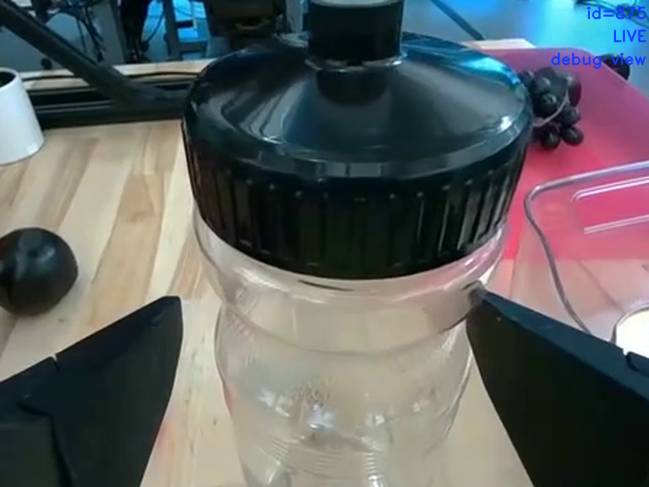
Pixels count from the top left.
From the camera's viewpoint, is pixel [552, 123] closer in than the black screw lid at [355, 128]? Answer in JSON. {"answer": false}
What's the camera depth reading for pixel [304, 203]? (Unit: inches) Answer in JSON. {"answer_in": 2.9}
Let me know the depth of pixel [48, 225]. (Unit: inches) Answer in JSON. {"answer_in": 15.0}
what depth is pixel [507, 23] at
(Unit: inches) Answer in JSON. {"answer_in": 133.4}
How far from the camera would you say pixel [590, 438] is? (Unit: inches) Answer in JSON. {"answer_in": 2.9}
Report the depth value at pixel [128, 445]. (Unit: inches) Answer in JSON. {"answer_in": 3.0}
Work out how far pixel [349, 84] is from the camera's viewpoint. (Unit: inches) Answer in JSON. {"answer_in": 3.4}
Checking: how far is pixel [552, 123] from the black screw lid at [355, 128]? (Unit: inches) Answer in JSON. {"answer_in": 17.4}
